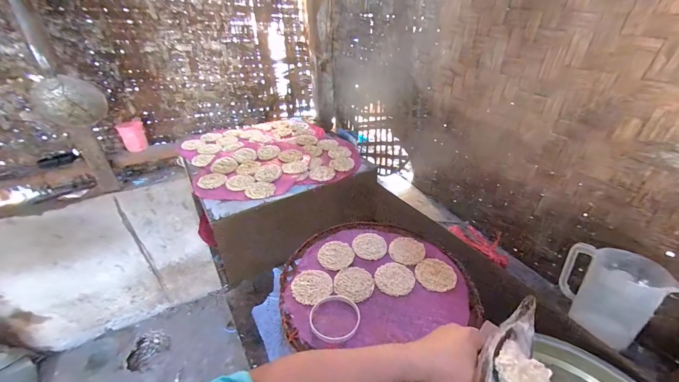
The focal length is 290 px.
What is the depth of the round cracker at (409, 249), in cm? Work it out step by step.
Opposite edges: (388, 251), (425, 251)
True size ≈ 8.6 cm
Apparent size = 425 - 388 = 37 px
Depth = focal length · true size / apparent size = 290 · 8.6 / 37 = 67.4 cm
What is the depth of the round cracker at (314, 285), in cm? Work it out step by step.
Opposite edges: (290, 287), (332, 287)
True size ≈ 8.6 cm
Apparent size = 332 - 290 = 42 px
Depth = focal length · true size / apparent size = 290 · 8.6 / 42 = 59.4 cm
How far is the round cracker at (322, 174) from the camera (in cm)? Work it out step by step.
Opposite edges: (308, 173), (335, 173)
True size ≈ 8.5 cm
Apparent size = 335 - 308 = 27 px
Depth = focal length · true size / apparent size = 290 · 8.5 / 27 = 91.3 cm
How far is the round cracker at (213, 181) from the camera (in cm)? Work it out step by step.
Opposite edges: (196, 182), (226, 180)
True size ≈ 9.0 cm
Apparent size = √((226 - 196)² + (182 - 180)²) = 30 px
Depth = focal length · true size / apparent size = 290 · 9.0 / 30 = 87.0 cm
